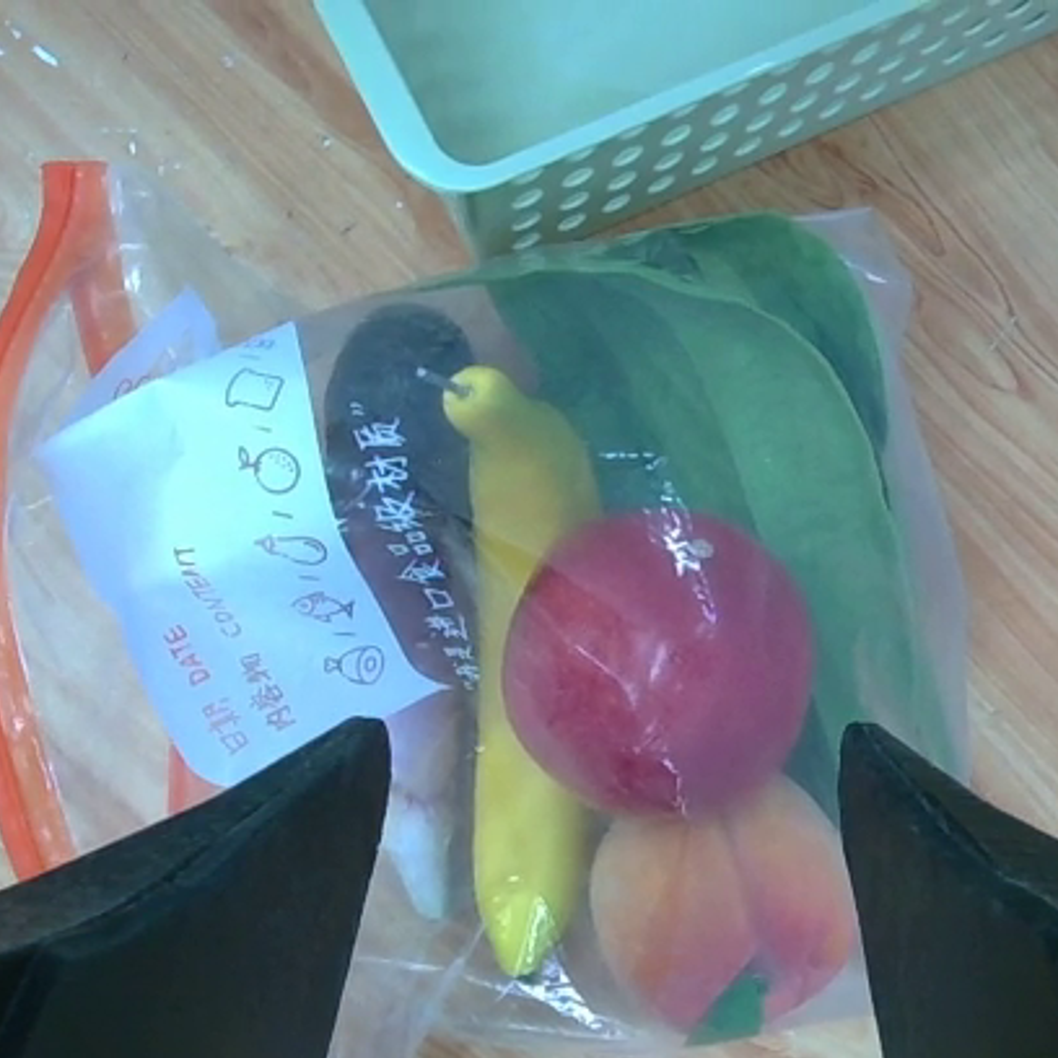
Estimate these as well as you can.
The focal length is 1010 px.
Query: Counting pixel rows from the top of the image, which of the red fruit at (657,646) or the yellow banana at (532,468) has the higher row index?
A: the red fruit
B: the yellow banana
Result: A
Query: For a loop over y counting down from height-1 in top-left-origin pixel coordinates, which is reached first, the yellow banana at (532,468) or the red fruit at (657,646)?
A: the red fruit
B: the yellow banana
Result: A
Query: If a text caption were centered exactly between the white label at (190,491) and the red fruit at (657,646), on which side of the caption would the red fruit at (657,646) be: right or left?
A: right
B: left
Result: A
Query: If the photo were mistakenly rotated 180 degrees and then flipped left-to-right, which side of centre would the white label at (190,491) be on, left or right?
A: left
B: right
Result: A
